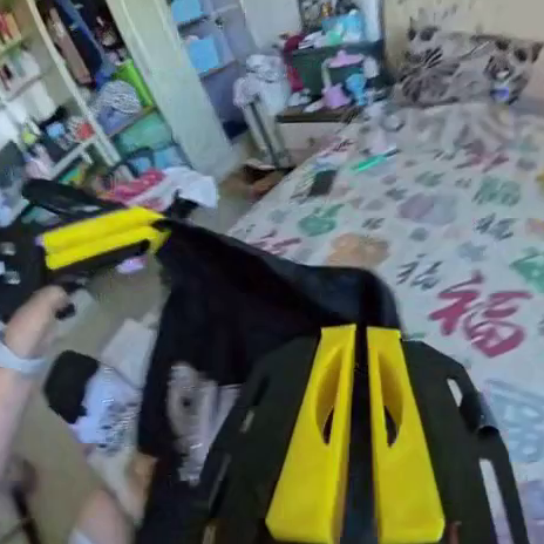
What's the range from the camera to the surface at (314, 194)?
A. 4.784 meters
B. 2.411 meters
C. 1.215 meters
C
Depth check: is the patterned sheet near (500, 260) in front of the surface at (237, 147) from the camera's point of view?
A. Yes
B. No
A
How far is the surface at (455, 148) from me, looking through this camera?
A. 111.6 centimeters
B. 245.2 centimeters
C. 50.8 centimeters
A
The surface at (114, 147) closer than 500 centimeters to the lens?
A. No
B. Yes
B
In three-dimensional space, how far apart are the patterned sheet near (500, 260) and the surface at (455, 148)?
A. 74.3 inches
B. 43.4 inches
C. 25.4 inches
C
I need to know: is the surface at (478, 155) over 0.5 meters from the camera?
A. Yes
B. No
A
